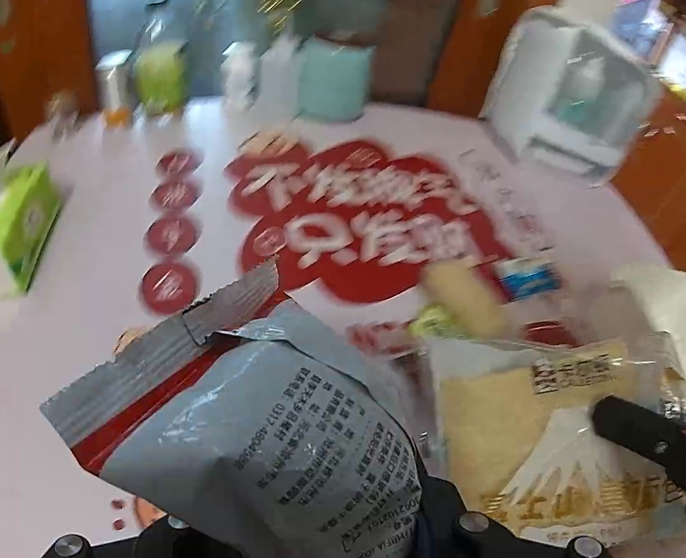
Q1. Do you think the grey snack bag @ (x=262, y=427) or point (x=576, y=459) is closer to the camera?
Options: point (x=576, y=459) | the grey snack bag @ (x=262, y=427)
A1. the grey snack bag @ (x=262, y=427)

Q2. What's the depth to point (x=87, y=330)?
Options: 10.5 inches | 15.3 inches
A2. 10.5 inches

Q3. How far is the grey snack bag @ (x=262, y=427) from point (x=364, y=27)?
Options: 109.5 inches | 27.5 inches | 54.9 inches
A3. 27.5 inches

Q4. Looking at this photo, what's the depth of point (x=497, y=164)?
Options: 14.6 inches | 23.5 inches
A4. 23.5 inches

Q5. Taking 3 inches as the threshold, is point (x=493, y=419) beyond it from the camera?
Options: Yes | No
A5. Yes

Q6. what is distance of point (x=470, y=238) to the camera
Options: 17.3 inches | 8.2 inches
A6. 17.3 inches

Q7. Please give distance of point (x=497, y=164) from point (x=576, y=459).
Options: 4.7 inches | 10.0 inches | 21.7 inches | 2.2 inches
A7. 21.7 inches

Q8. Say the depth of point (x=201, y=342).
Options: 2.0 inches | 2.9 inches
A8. 2.9 inches

